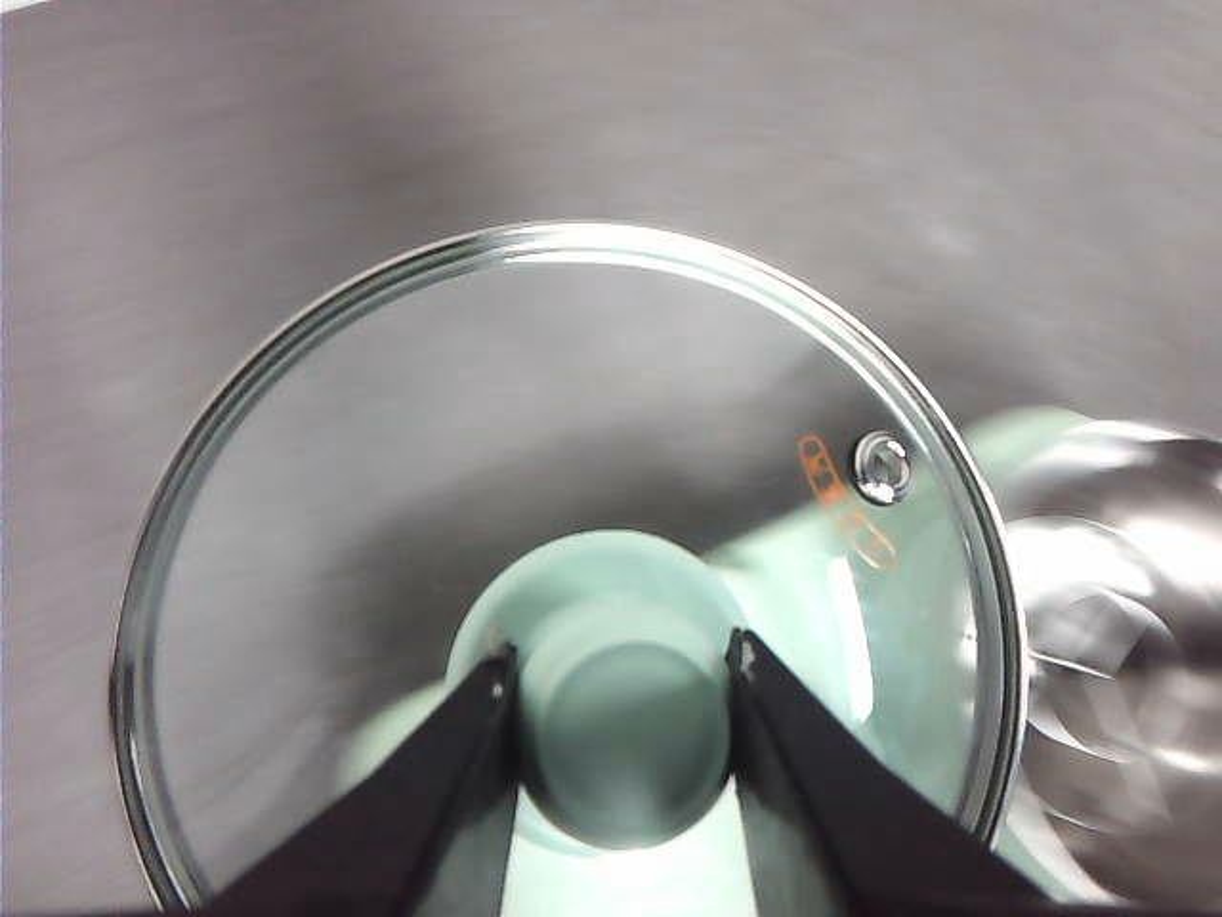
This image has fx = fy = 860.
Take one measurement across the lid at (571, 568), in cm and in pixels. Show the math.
Real size ≈ 15.1 cm
Edges: (132, 568), (1005, 568)
Size in pixels = 1005 - 132 = 873 px
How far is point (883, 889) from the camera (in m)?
0.068
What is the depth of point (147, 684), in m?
0.143
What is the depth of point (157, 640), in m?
0.143
